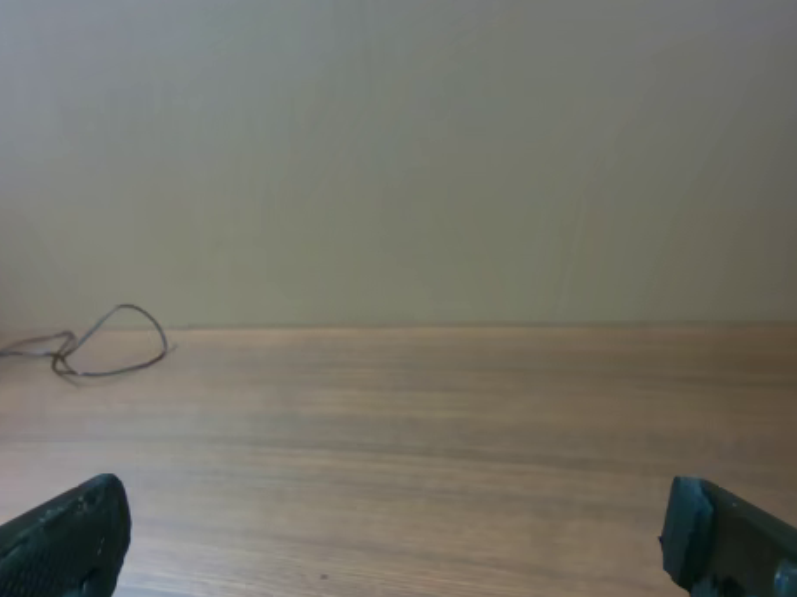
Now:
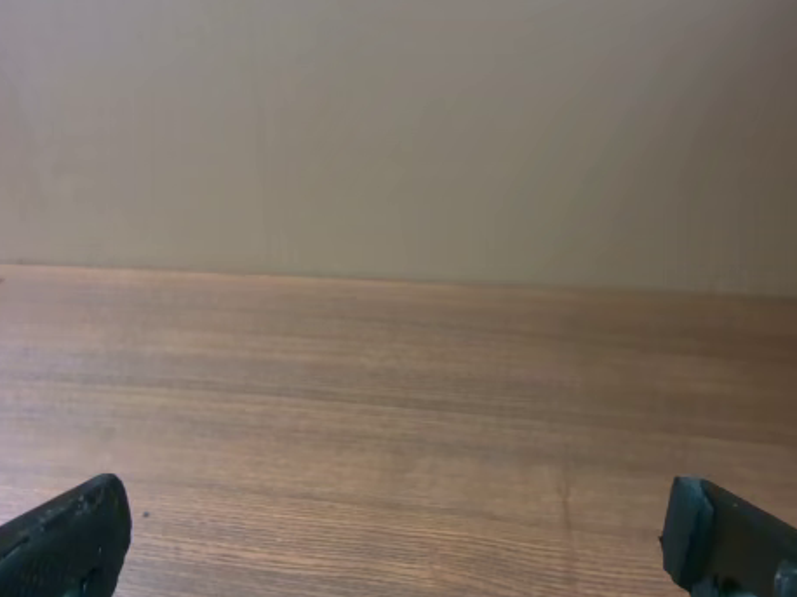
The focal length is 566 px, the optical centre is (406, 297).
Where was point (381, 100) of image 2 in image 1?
[499, 157]
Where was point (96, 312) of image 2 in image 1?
[256, 374]
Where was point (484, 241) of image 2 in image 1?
[612, 282]
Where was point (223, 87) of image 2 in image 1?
[351, 162]
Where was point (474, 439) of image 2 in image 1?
[622, 500]
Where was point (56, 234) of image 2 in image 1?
[215, 302]
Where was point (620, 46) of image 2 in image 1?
[746, 76]
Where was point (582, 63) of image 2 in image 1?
[704, 98]
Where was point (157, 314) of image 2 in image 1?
[308, 374]
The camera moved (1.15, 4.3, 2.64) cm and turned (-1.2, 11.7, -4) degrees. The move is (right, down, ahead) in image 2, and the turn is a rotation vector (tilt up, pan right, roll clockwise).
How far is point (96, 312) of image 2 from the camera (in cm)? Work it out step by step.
Match in image 1: (256, 374)
Lens distortion: small
With the camera's turn undone = (256, 374) rotated by (1.2, -11.7, 4) degrees = (119, 352)
Parallax in y = 352 - 312 = 40 px
Pixels from centre = 352 - 297 = 55 px
Depth = (focal length · move down - pixels from centre · move ahead) / parallax = (566 · 4.3 - 55 · 2.64) / 40 = (2433.8 - 145.2) / 40 = 2288.6 / 40 = 57.2 cm
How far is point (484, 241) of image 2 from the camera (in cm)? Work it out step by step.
Match in image 1: (612, 282)
Lens distortion: small
With the camera's turn undone = (612, 282) rotated by (1.2, -11.7, 4) degrees = (490, 281)
Parallax in y = 281 - 241 = 40 px
Pixels from centre = 281 - 297 = -16 px
Depth = (focal length · move down - pixels from centre · move ahead) / parallax = (566 · 4.3 - (-16) · 2.64) / 40 = (2433.8 - (-42.24)) / 40 = 2476.04 / 40 = 61.9 cm
